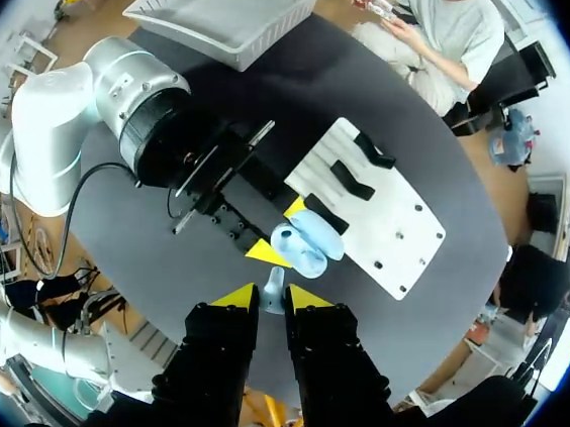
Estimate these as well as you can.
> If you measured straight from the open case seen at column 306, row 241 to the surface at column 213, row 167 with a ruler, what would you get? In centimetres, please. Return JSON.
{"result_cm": 9.4}
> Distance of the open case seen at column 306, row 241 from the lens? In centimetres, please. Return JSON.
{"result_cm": 15.7}
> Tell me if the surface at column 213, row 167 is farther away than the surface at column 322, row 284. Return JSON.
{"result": false}
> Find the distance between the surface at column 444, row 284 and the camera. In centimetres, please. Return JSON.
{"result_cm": 34.6}
